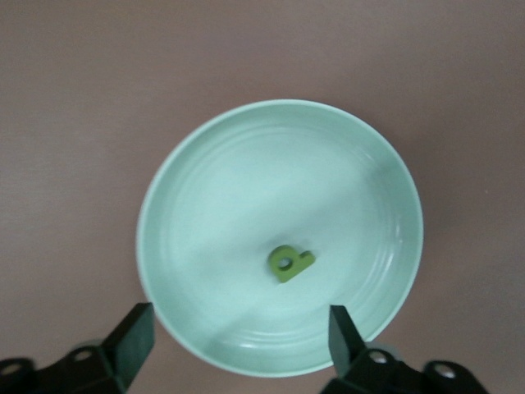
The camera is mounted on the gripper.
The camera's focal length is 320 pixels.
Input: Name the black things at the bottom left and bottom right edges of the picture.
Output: The gripper's fingers
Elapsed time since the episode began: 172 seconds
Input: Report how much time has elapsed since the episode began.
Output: 172 seconds
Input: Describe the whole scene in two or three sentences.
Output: A round, pale mint-green plate sits on a plain brownish surface, with a small green piece shaped like a letter P or b lying on it. Two black gripper fingers reach in from the bottom corners of the view.
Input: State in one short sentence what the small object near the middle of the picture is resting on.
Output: The small green object is resting on a pale mint-green plate.
Input: Which way is the green plate at (206, 164) from the hand, and how far along each of the hand's axes? No need to be exact.
Output: 28 mm left, 76 mm up, 62 mm forward
